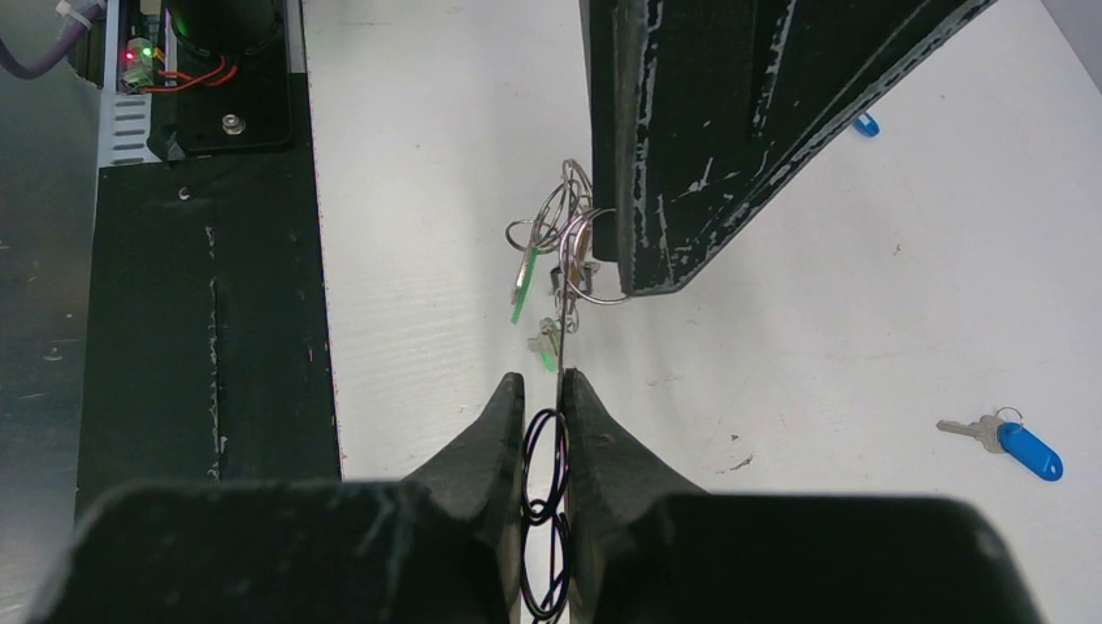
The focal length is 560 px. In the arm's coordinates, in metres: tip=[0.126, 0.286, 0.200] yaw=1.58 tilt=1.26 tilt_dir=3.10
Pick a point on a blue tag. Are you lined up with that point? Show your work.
Blue tag: pixel (1023, 445)
Going straight down, the gripper lands at: (501, 467)
Error right in the picture ≈ 0.342 m
Error up in the picture ≈ 0.017 m
Picture right, in the arm's axes = (cos(yaw), sin(yaw)) = (cos(1.58), sin(1.58)) = (-0.009, 1.000)
Picture up, in the arm's axes = (-sin(yaw), cos(yaw)) = (-1.000, -0.009)
Move = error right × picture right + error up × picture up = 0.342 × (-0.009, 1.000) + 0.017 × (-1.000, -0.009) = (-0.020, 0.342) m
New position = tip + move = (0.126, 0.286) + (-0.020, 0.342) = (0.106, 0.628) m
Length of the move = √((-0.020)² + 0.342²) = 0.343 m
Lined up (within 0.02 m)? 0.343 ≥ 0.02, so no
